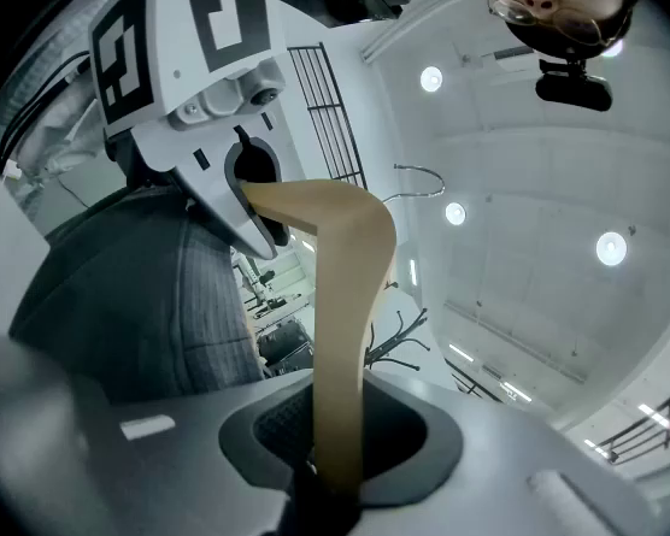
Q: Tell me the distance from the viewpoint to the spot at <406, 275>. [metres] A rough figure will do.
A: 5.3 metres
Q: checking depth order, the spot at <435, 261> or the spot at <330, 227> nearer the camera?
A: the spot at <330, 227>
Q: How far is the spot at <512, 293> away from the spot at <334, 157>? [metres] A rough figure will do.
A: 5.2 metres
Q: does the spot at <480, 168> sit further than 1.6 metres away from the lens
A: yes
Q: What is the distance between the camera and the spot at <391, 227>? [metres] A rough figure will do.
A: 0.1 metres
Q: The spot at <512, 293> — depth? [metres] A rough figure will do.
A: 3.2 metres
